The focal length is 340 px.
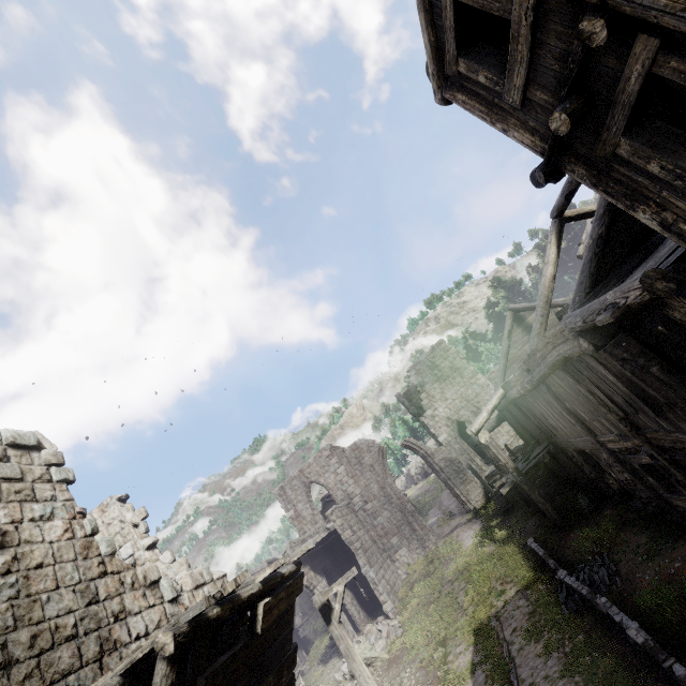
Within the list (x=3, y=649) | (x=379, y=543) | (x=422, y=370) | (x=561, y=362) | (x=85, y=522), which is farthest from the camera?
(x=422, y=370)

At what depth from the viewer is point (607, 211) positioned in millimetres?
7434

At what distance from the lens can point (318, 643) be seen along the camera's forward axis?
97.2 feet

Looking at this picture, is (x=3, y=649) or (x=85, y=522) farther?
(x=85, y=522)

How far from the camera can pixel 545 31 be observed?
427cm

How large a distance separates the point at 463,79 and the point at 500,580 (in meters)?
16.8

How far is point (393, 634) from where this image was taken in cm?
1716

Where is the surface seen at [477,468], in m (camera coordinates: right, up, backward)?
(9.91, -9.28, -25.27)

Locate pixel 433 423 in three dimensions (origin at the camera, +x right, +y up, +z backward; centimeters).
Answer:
(717, -641, -2716)

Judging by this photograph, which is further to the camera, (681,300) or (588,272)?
(588,272)

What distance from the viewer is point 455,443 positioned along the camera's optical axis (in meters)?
26.3

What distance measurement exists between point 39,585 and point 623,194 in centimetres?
1056

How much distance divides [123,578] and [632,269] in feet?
39.4

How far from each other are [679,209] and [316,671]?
31.3 m

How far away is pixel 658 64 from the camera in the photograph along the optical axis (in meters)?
3.53

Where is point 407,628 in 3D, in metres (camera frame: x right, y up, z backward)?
(2.97, -13.07, -15.70)

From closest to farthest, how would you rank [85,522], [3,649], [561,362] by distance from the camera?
[3,649], [85,522], [561,362]

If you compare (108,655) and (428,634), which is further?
(428,634)

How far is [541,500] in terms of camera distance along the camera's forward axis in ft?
46.4

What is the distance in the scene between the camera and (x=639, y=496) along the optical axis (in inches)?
410

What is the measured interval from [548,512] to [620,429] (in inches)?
282

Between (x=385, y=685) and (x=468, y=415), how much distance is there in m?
17.2

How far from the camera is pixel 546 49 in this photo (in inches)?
173
